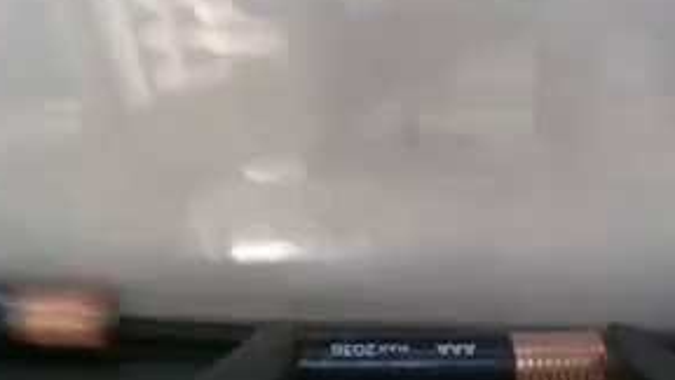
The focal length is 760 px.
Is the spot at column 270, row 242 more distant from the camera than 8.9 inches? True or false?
false
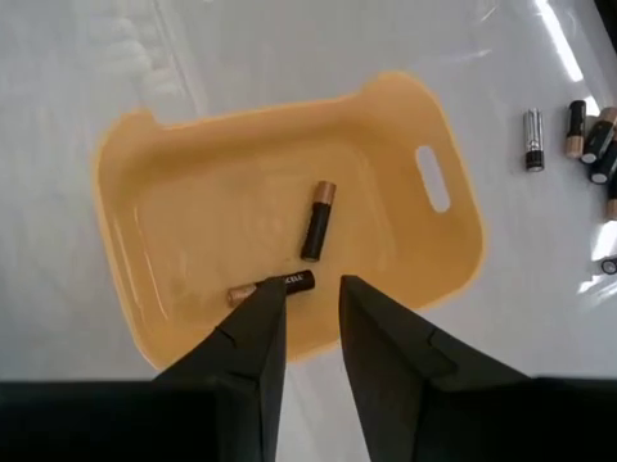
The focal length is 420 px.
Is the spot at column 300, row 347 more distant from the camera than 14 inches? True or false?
false
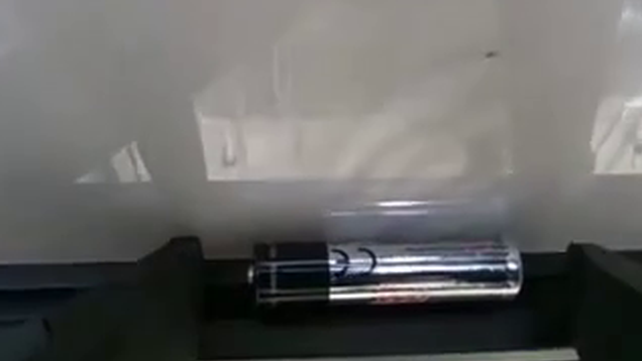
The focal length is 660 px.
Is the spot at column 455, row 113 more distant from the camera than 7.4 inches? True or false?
false
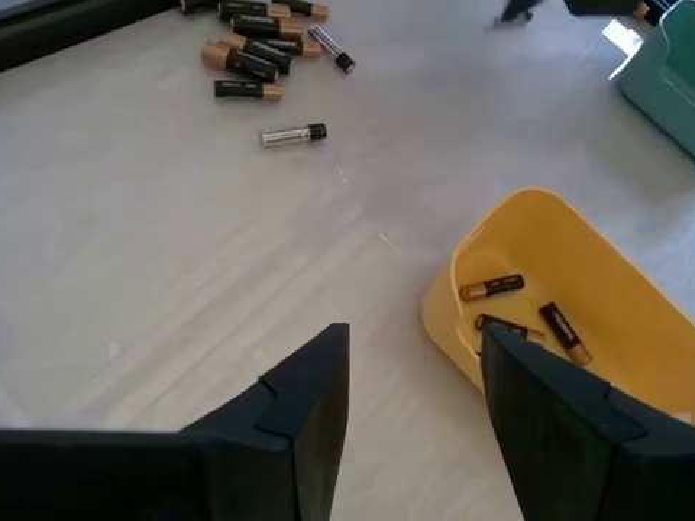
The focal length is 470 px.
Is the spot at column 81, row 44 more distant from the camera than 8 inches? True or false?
true
